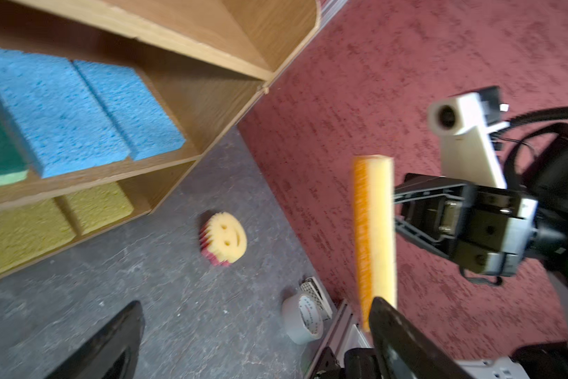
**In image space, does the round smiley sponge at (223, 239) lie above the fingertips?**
Yes

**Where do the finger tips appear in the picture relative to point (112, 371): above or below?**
Above

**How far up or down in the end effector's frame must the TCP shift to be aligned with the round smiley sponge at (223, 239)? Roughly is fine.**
Down: 23 cm

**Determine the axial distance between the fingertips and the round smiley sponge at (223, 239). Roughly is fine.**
32 cm

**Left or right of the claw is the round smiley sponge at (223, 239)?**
Left

